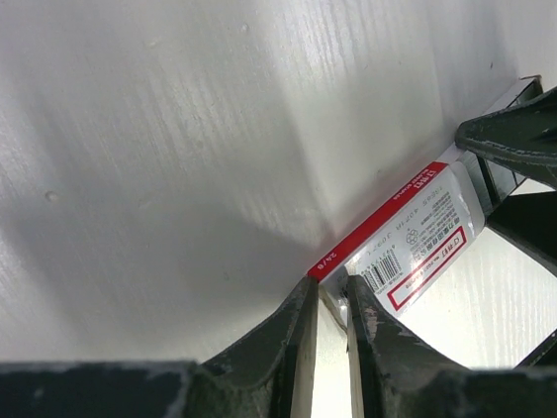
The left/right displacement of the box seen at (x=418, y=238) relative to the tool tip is 3 cm right.
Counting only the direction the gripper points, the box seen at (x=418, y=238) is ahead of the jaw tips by 2 cm.
